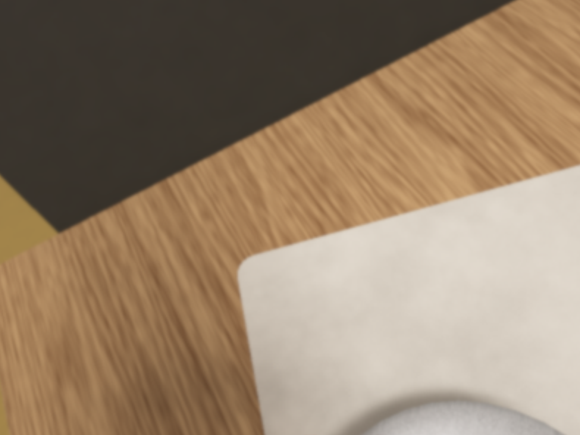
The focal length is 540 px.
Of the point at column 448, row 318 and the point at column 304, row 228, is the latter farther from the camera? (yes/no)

Yes.

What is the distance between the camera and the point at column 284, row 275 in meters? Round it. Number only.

0.33

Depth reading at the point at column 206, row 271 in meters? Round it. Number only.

0.34

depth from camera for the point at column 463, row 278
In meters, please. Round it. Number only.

0.31

